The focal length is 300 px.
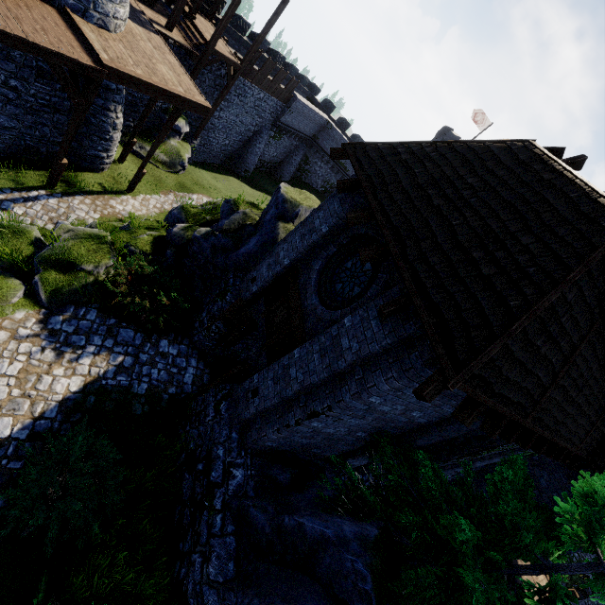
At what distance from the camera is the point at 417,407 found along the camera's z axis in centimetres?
627

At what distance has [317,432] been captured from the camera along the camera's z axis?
6824 mm

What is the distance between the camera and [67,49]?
9.05m

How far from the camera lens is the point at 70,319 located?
839 cm

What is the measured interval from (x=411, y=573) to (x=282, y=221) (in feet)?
32.6

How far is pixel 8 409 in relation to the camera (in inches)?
260

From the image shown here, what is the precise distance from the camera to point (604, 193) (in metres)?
5.36

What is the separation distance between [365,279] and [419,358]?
8.60 feet

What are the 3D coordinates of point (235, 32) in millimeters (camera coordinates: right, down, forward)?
(-5036, -20395, 22859)

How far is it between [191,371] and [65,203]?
945 cm

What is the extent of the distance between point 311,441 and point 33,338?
745 centimetres

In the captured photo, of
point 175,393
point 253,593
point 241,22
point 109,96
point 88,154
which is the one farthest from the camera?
point 241,22

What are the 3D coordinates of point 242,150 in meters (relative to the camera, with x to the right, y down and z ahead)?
(-5.91, -14.94, 29.78)

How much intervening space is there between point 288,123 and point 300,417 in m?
31.4

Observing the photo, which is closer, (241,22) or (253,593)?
(253,593)

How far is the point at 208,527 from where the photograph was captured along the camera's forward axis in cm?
630

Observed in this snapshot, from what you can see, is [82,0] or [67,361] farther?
[82,0]

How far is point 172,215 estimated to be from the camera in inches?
501

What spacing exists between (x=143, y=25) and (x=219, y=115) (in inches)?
435

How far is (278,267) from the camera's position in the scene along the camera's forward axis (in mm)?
8977

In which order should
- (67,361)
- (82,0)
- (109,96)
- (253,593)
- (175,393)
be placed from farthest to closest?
(109,96) → (82,0) → (175,393) → (67,361) → (253,593)

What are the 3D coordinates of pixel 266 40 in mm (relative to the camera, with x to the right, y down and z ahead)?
(-3060, -22059, 25438)

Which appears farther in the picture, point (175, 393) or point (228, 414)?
point (175, 393)
